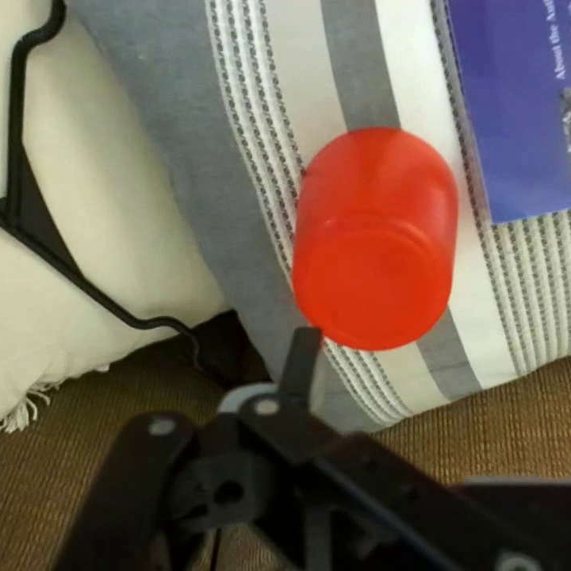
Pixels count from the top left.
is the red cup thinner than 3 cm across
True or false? False
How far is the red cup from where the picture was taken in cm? Relative to the camera, the red cup sits at a depth of 20.2 cm.
